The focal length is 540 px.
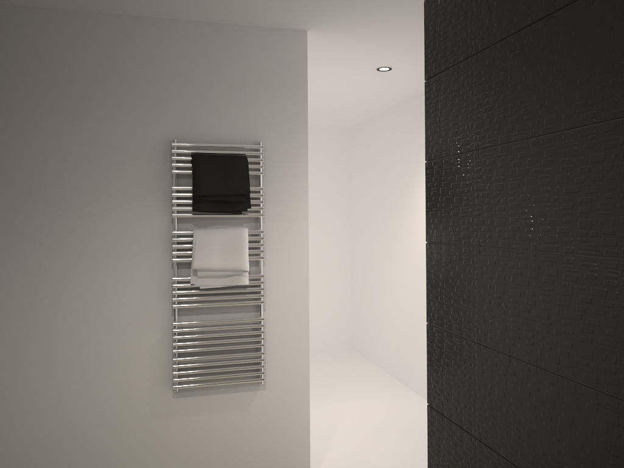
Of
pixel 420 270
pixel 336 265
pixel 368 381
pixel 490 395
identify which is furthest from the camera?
pixel 336 265

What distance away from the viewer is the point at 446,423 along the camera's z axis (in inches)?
68.6

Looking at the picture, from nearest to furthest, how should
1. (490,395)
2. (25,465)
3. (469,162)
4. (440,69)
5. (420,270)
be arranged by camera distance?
1. (490,395)
2. (469,162)
3. (440,69)
4. (25,465)
5. (420,270)

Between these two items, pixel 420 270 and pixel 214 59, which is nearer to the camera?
pixel 214 59

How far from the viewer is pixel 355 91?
440 cm

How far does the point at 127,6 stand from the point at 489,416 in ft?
7.81

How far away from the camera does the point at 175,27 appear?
279 centimetres

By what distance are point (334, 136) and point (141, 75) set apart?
3610 mm

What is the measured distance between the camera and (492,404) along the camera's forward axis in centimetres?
150

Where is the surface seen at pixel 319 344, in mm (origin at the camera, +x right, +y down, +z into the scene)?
(86, 1450, 6102)

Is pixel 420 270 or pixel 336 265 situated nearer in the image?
pixel 420 270

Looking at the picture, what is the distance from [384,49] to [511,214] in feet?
7.12

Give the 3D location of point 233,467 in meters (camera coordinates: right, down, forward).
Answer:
(-0.42, 1.33, 2.86)

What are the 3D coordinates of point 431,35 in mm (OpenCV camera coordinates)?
(405, -611, 1826)

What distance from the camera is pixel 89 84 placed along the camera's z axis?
8.80ft

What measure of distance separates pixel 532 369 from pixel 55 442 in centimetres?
233

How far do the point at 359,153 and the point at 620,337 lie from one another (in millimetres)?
4915

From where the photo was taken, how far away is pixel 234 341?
2819 millimetres

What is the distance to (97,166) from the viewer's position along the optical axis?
8.82ft

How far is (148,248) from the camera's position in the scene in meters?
2.75

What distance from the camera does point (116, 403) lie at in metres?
2.70

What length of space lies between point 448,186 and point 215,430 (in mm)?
1901

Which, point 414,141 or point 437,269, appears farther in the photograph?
point 414,141
